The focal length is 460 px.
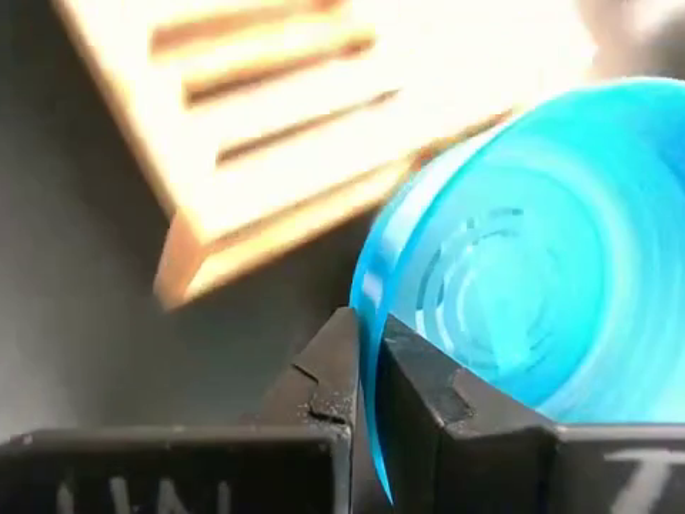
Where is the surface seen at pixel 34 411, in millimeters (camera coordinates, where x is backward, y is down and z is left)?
(-262, 90, 179)

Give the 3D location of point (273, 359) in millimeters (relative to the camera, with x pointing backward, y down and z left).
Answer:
(-328, 72, 49)

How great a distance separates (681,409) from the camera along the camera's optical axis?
0.145 m

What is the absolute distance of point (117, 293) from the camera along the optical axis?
11.69 inches

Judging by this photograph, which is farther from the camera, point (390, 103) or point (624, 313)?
point (390, 103)

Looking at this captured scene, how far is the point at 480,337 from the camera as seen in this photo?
0.475 ft

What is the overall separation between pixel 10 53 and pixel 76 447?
37.7 centimetres

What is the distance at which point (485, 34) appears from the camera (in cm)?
25.4

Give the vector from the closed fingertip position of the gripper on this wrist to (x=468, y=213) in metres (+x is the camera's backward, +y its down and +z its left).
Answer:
(-0.024, -0.031, -0.029)

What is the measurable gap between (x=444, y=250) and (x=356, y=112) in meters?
0.094

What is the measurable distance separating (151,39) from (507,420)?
0.179 meters

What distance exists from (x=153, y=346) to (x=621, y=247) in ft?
0.869

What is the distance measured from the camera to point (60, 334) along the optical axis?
10.92 inches

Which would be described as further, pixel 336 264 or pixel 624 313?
pixel 336 264

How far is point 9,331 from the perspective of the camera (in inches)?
10.50

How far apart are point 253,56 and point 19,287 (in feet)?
0.682

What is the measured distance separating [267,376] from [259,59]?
211 millimetres

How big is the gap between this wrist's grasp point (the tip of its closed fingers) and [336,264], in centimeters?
25.9

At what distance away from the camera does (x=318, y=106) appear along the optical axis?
7.62 inches

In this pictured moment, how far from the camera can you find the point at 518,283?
14.6 centimetres

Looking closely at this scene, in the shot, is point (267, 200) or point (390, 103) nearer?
point (267, 200)

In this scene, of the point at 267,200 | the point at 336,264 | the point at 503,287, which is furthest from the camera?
the point at 336,264

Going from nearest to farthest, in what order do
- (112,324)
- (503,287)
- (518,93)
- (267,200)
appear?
1. (503,287)
2. (267,200)
3. (518,93)
4. (112,324)

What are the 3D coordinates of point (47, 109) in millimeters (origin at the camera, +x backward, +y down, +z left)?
(-310, -101, 202)

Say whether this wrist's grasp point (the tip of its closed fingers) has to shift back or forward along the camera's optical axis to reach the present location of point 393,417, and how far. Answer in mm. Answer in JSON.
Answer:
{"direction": "back", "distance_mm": 30}

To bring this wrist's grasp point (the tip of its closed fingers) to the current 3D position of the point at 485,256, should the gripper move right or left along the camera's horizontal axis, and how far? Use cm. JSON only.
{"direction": "right", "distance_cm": 3.6}

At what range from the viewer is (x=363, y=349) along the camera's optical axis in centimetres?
9.4
